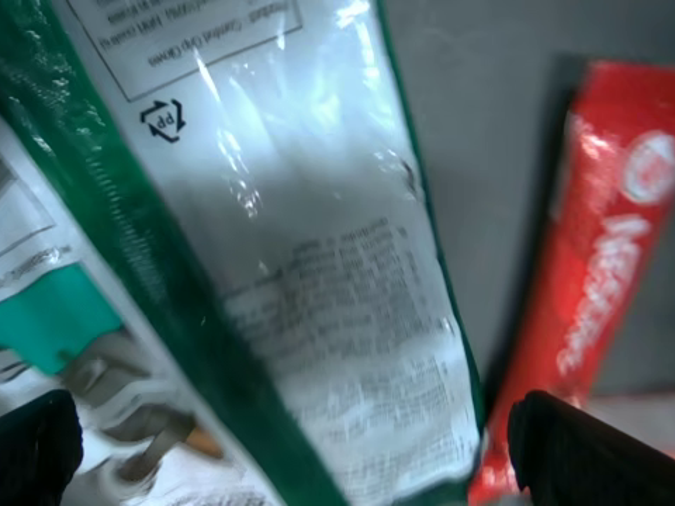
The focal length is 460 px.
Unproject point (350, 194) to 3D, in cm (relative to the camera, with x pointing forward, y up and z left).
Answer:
(11.1, 1.4, -0.3)

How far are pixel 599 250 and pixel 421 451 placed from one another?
0.281 feet

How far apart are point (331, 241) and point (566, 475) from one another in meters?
0.068

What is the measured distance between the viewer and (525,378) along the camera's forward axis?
150 millimetres

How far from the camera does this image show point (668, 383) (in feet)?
0.523

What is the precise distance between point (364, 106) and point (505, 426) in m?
0.119

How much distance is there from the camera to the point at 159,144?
0.097 meters

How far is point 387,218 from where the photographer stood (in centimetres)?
11.5

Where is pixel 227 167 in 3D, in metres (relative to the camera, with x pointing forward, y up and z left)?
(0.103, 0.019, 0.025)

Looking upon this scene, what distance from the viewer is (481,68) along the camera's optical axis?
9.9 centimetres

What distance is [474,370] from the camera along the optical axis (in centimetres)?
14.5

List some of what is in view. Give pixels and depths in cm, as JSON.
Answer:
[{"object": "shiny red wrapper", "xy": [622, 224], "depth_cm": 12.1}]

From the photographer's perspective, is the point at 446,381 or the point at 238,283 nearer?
the point at 238,283

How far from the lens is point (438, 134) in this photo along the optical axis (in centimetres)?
10.5

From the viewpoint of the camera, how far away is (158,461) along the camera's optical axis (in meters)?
0.143

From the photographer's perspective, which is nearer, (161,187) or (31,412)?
(31,412)

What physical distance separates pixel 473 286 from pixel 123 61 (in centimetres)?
10.1

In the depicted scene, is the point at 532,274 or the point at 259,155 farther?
the point at 532,274
